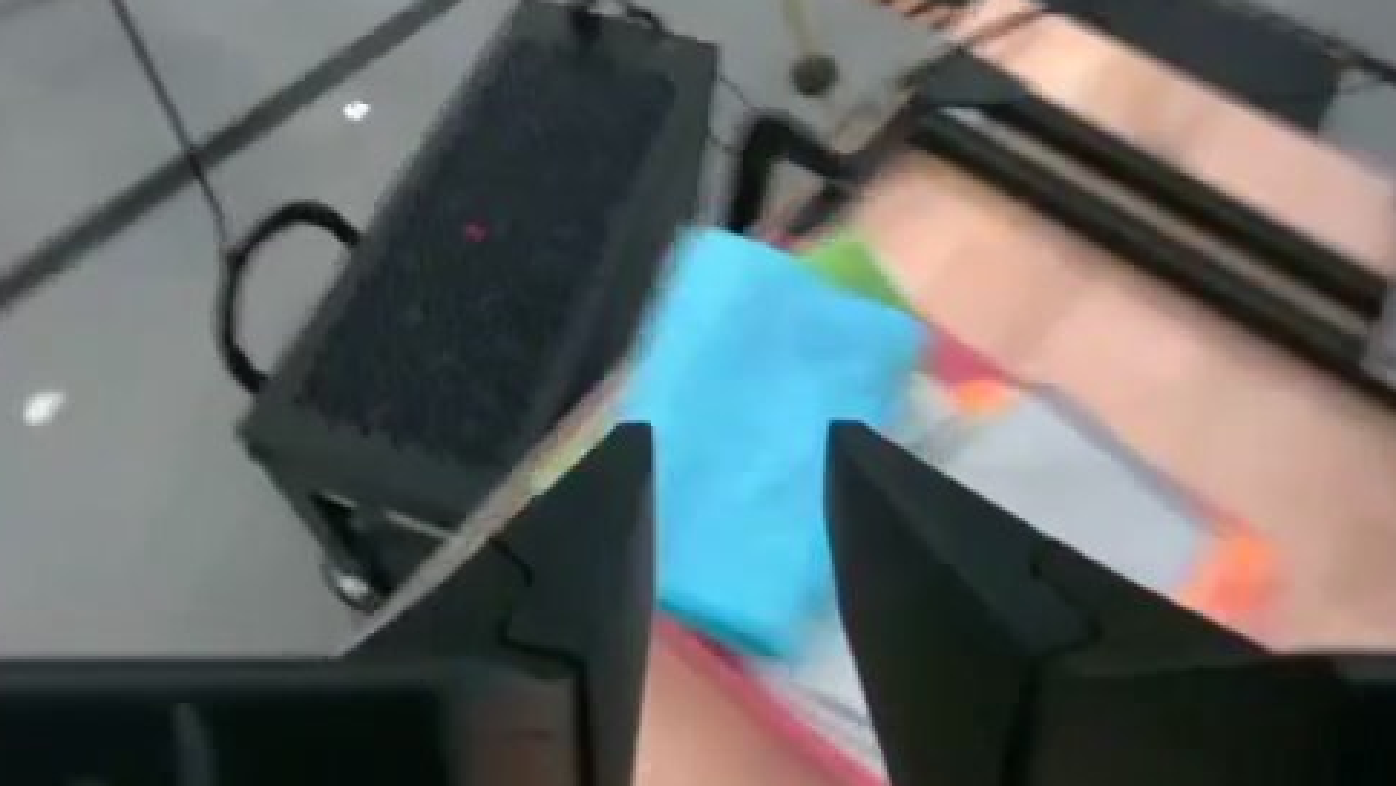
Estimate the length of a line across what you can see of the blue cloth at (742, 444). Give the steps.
Real span ≈ 15.1 cm
Endpoints: (677, 617), (808, 272)
Apparent span = √((808 - 677)² + (617 - 272)²) = 369 px
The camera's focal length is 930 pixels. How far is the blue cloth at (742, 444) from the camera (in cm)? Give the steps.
Depth = focal length · real span / apparent span = 930 · 15.1 / 369 = 38.1 cm
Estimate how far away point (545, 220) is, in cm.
87.7
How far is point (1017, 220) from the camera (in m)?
0.558
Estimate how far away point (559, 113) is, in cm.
95.4
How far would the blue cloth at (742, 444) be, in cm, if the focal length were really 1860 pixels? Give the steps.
Depth = focal length · real span / apparent span = 1860 · 15.1 / 369 = 76.1 cm
